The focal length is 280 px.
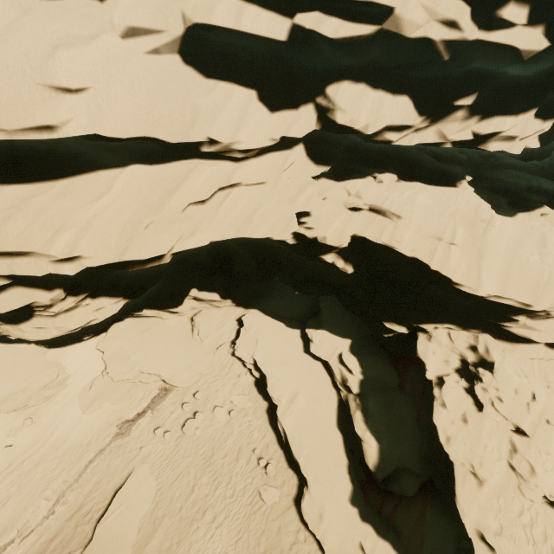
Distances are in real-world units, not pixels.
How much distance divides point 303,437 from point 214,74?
15.5 meters

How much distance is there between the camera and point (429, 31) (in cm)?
714

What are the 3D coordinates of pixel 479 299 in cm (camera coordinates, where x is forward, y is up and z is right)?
(1099, -88, 806)

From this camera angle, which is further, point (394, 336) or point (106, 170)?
point (394, 336)

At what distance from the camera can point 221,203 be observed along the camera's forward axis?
29.6ft

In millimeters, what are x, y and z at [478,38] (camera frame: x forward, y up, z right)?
(7523, 6477, 5466)

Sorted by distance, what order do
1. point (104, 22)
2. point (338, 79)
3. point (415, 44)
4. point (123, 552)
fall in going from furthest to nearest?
point (123, 552), point (338, 79), point (415, 44), point (104, 22)

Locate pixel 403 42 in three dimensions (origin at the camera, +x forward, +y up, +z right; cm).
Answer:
(763, 645, 349)

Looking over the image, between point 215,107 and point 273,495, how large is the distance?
15.8 meters

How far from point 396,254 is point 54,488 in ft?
68.1

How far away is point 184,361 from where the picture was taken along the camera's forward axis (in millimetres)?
18141

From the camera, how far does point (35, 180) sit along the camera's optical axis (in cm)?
799

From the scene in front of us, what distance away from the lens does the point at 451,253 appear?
1041 centimetres

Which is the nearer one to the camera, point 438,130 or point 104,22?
point 104,22

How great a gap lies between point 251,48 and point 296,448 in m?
16.0

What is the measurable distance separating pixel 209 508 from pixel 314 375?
816cm

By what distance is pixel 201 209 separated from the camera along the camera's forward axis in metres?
8.80

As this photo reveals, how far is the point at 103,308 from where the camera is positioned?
1209cm

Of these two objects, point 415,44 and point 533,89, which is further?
point 533,89

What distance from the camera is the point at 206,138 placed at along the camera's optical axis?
8383 mm

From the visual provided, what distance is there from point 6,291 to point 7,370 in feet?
40.4

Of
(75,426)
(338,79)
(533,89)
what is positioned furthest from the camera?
(75,426)

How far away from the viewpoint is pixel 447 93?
9016mm
